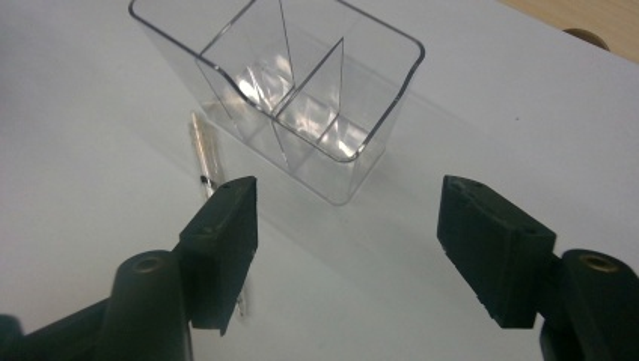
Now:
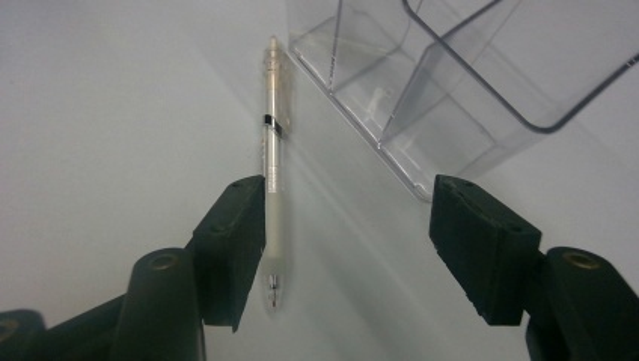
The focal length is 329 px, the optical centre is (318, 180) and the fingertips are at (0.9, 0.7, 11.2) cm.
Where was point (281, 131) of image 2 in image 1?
[215, 185]
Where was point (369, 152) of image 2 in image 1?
[288, 180]
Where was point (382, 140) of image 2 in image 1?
[292, 170]
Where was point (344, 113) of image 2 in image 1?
[261, 155]
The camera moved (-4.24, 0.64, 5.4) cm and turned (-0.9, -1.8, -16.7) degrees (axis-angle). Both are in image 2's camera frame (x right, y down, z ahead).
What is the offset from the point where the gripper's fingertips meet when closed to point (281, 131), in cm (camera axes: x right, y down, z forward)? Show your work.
Match in image 1: (215, 185)
Lens distortion: small
With the camera's turn undone = (215, 185) rotated by (0.9, 1.8, 16.7) degrees = (230, 152)
Disparity in x = 230 − 281 = -51 px
Pixels from centre = 230 − 318 = -88 px
Depth = (focal length × move right − pixels from centre × move ahead) ÷ disparity = (329 × (-4.24) − (-88) × 5.4) ÷ (-51) = (-1394.96 − (-475.2)) ÷ (-51) = -919.76 ÷ (-51) = 18.0 cm
Right of the camera = (x − centre x) × depth ÷ focal length = (281 − 318) × 18.0 ÷ 329 = -2.0 cm
Down from the camera = (y − centre y) × depth ÷ focal length = (131 − 180) × 18.0 ÷ 329 = -2.7 cm
From the fingertips = (right, down, depth) − fingertips = (-2.0, -2.7, 18.0) − (0.9, 0.7, 11.2) = (-2.9, -3.4, 6.8) cm
Would the fingertips close on that exact spot? no
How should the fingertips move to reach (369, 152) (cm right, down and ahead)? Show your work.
Match in image 1: (288, 180)
Lens distortion: small
With the camera's turn undone = (288, 180) rotated by (0.9, 1.8, 16.7) degrees = (300, 168)
Disparity in x = 300 − 369 = -69 px
Pixels from centre = 300 − 318 = -18 px
Depth = (focal length × move right − pixels from centre × move ahead) ÷ disparity = (329 × (-4.24) − (-18) × 5.4) ÷ (-69) = (-1394.96 − (-97.2)) ÷ (-69) = -1297.76 ÷ (-69) = 18.8 cm
Right of the camera = (x − centre x) × depth ÷ focal length = (369 − 318) × 18.8 ÷ 329 = 2.9 cm
Down from the camera = (y − centre y) × depth ÷ focal length = (152 − 180) × 18.8 ÷ 329 = -1.6 cm
From the fingertips = (right, down, depth) − fingertips = (2.9, -1.6, 18.8) − (0.9, 0.7, 11.2) = (2.0, -2.3, 7.6) cm
Would the fingertips close on that exact spot? no
